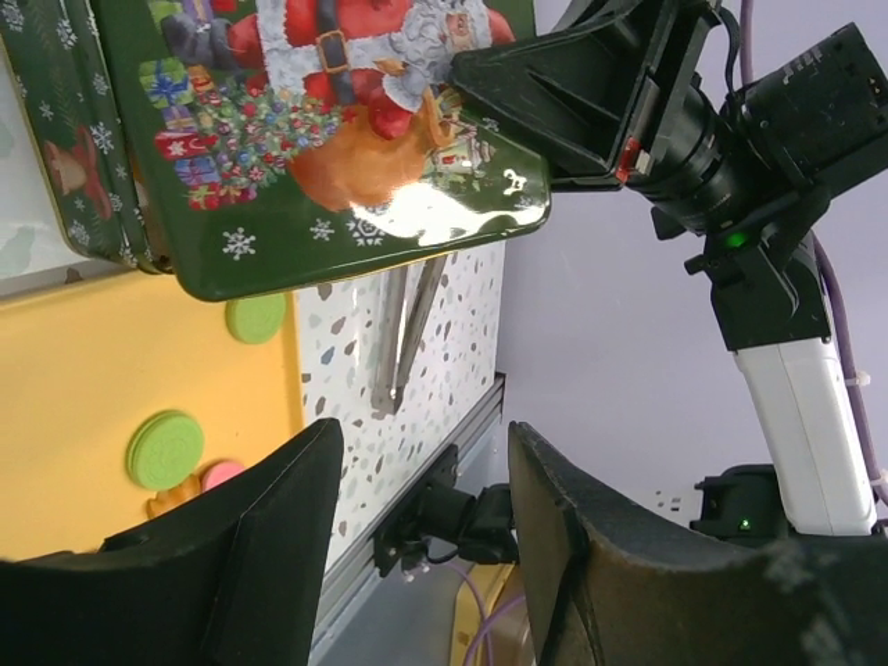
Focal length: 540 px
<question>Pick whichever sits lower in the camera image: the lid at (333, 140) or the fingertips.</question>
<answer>the fingertips</answer>
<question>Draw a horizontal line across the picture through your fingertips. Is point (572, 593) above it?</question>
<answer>no</answer>
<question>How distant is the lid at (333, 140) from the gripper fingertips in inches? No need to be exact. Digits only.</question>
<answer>5</answer>
